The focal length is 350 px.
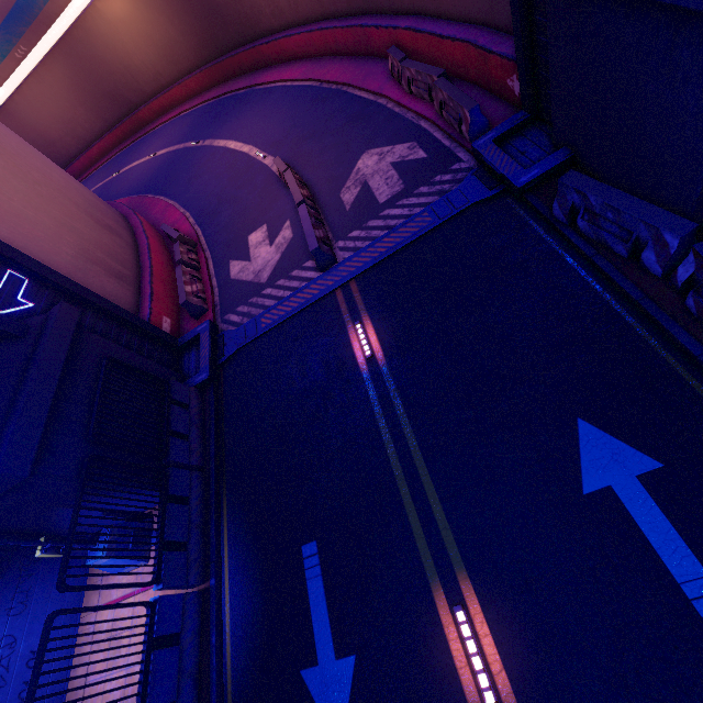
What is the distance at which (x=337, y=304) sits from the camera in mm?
9945

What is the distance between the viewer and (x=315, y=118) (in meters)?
16.3

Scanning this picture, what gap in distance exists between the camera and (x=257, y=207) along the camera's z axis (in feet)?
49.6

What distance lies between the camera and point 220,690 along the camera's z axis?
663cm

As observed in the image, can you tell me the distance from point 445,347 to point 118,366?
866 centimetres

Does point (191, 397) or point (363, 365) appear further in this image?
point (191, 397)

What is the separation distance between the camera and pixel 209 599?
7.50 meters

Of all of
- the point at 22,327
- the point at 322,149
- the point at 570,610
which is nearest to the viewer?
the point at 570,610

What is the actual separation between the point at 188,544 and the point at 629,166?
11.8 metres

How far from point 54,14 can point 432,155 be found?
36196 millimetres

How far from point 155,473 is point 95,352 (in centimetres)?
355

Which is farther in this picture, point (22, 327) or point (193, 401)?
point (193, 401)

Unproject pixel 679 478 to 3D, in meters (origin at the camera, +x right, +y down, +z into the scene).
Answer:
(4.62, 1.79, 4.96)

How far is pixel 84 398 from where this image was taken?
27.4ft

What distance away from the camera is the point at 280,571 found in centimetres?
720

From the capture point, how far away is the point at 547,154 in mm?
8469

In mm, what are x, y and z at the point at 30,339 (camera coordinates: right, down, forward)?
(-7341, -264, 8031)

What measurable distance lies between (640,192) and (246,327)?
10303 millimetres

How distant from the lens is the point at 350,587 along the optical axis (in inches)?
252

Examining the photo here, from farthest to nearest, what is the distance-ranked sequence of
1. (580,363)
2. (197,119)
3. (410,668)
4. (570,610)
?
1. (197,119)
2. (580,363)
3. (410,668)
4. (570,610)

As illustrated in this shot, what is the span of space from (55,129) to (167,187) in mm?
25880

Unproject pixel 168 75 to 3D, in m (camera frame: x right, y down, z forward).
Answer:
(-15.37, -23.22, 29.55)

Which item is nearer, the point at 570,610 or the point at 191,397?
the point at 570,610
